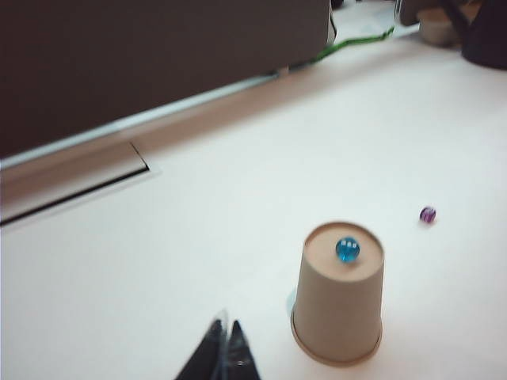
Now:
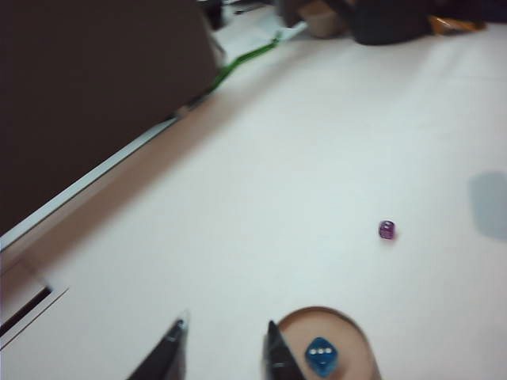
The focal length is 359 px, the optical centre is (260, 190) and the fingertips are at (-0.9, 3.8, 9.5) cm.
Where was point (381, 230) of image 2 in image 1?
[422, 214]
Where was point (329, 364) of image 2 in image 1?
[351, 255]
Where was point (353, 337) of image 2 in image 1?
[374, 249]
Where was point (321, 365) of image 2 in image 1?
[345, 253]
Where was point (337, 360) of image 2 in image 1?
[357, 256]
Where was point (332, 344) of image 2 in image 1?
[358, 244]
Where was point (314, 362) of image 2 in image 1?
[341, 250]
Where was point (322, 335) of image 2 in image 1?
[352, 240]
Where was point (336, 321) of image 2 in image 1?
[365, 236]
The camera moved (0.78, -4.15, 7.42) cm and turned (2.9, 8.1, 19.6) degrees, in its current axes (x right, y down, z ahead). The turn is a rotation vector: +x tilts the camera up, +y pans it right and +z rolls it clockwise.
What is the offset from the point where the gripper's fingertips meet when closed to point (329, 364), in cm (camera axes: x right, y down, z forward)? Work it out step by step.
Match in image 1: (351, 255)
Lens distortion: small
Corrected for the turn = (351, 255) rotated by (-2.9, -8.1, -19.6) degrees = (319, 246)
Shift in y = 246 - 364 = -118 px
Pixels from centre = 246 - 190 = 56 px
Depth = (focal length * move down - pixels from centre * move ahead) / shift = (359 * (-4.15) - 56 * 7.42) / (-118) = (-1489.85 - 415.52) / (-118) = -1905.37 / (-118) = 16.1 cm
Right of the camera = (x - centre x) * depth / focal length = (329 - 260) * 16.1 / 359 = 3.1 cm
Down from the camera = (y - centre y) * depth / focal length = (364 - 190) * 16.1 / 359 = 7.8 cm
Offset = (right, down, depth) - fingertips = (3.1, 7.8, 16.1) - (-0.9, 3.8, 9.5) = (4.0, 4.0, 6.6) cm
Between the fingers? no
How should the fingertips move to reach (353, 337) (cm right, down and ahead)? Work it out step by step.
Match in image 1: (374, 249)
Lens distortion: small
Corrected for the turn = (374, 249) rotated by (-2.9, -8.1, -19.6) degrees = (337, 233)
Shift in y = 233 - 337 = -104 px
Pixels from centre = 233 - 190 = 43 px
Depth = (focal length * move down - pixels from centre * move ahead) / shift = (359 * (-4.15) - 43 * 7.42) / (-104) = (-1489.85 - 319.06) / (-104) = -1808.91 / (-104) = 17.4 cm
Right of the camera = (x - centre x) * depth / focal length = (353 - 260) * 17.4 / 359 = 4.5 cm
Down from the camera = (y - centre y) * depth / focal length = (337 - 190) * 17.4 / 359 = 7.1 cm
Offset = (right, down, depth) - fingertips = (4.5, 7.1, 17.4) - (-0.9, 3.8, 9.5) = (5.4, 3.3, 7.9) cm
Between the fingers? no
